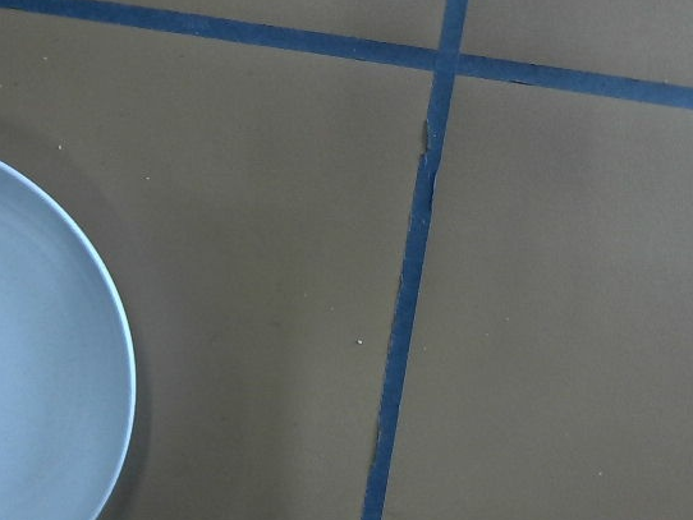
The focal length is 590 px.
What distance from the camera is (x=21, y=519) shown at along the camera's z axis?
29.0 centimetres

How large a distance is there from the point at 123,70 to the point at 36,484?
20.7cm

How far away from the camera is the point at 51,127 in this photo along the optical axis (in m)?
0.289

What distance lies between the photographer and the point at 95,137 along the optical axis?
289 mm

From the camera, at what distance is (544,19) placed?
27.8 cm

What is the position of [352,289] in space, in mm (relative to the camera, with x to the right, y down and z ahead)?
(3, 15, 292)

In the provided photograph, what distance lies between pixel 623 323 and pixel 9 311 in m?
0.302

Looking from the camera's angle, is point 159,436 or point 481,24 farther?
point 159,436

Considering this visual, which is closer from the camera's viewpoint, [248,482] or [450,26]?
[450,26]

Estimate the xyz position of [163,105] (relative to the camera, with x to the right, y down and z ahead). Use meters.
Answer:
(-0.089, -0.075, 0.286)

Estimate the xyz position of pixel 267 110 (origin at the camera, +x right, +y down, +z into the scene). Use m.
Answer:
(-0.038, -0.073, 0.285)

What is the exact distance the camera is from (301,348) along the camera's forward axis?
29.6cm

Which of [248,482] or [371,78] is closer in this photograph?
[371,78]

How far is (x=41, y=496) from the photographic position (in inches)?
11.41

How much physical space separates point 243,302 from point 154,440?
3.36 inches

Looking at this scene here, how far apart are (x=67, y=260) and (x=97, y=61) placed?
3.82 inches

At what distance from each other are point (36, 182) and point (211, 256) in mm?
94

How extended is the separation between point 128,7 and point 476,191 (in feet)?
0.622

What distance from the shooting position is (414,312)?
293 mm

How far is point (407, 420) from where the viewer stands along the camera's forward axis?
29.8 centimetres

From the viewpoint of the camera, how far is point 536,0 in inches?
10.92
